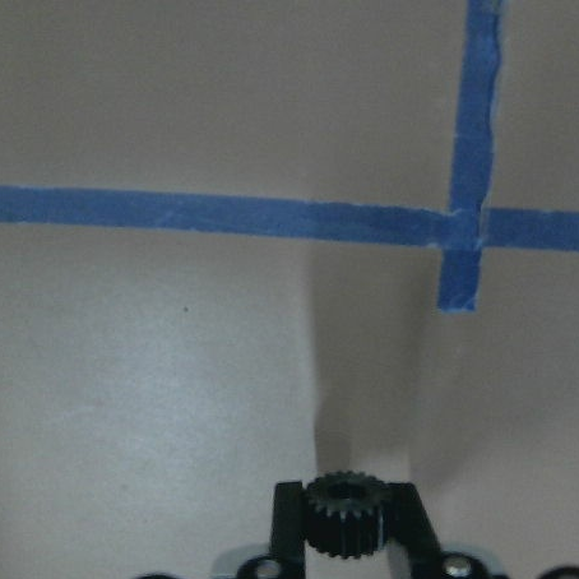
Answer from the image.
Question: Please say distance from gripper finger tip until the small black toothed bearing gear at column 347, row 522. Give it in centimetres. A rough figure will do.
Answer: 3 cm

